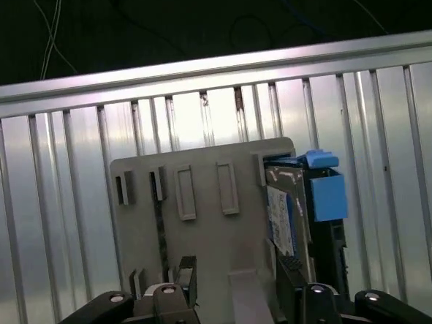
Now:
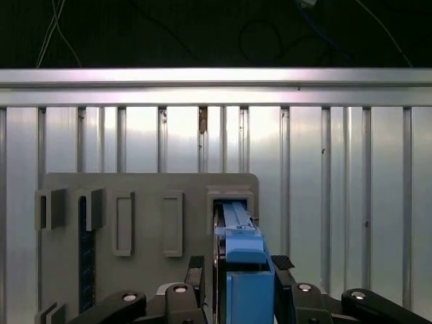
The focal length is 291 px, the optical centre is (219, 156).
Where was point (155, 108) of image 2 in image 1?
[197, 93]
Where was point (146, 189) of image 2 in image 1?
[200, 161]
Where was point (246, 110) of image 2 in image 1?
[273, 86]
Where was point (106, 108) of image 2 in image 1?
[155, 99]
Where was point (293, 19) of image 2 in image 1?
[278, 11]
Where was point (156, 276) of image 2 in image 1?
[218, 233]
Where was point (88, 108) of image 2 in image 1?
[139, 101]
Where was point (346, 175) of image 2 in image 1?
[363, 128]
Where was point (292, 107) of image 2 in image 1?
[311, 78]
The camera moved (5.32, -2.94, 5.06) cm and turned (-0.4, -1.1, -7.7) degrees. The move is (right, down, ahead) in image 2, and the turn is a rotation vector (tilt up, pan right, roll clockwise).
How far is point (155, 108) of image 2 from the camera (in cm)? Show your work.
In image 1: (197, 93)
Lens distortion: small
With the camera's turn undone = (197, 93) rotated by (0.4, 1.1, 7.7) degrees = (211, 89)
Parallax in x = 211 - 155 = 56 px
Pixels from centre = 211 - 219 = -8 px
Depth = (focal length * move right - pixels from centre * move ahead) / parallax = (291 * 5.32 - (-8) * 5.06) / 56 = (1548.12 - (-40.48)) / 56 = 1588.6 / 56 = 28.4 cm
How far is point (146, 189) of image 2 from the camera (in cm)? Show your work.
In image 1: (200, 161)
Lens distortion: small
With the camera's turn undone = (200, 161) rotated by (0.4, 1.1, 7.7) degrees = (205, 157)
Parallax in x = 205 - 146 = 59 px
Pixels from centre = 205 - 219 = -14 px
Depth = (focal length * move right - pixels from centre * move ahead) / parallax = (291 * 5.32 - (-14) * 5.06) / 59 = (1548.12 - (-70.84)) / 59 = 1618.96 / 59 = 27.4 cm
